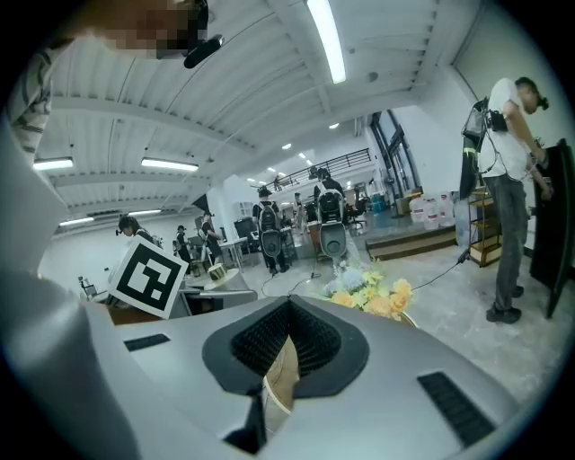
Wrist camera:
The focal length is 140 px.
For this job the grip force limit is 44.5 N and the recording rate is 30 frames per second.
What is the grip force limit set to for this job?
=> The grip force limit is set to 44.5 N.
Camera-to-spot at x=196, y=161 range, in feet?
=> approximately 8.5 ft
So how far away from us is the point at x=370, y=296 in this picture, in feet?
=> approximately 0.9 ft
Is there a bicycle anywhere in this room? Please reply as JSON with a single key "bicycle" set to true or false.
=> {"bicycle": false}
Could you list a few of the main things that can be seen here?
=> Gripper, flowers, black-and-white marker, people, ceiling lights
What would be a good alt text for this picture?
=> A fisheye view over a grey gripper shows people wearing gear in a bright, white-ceilinged workspace.
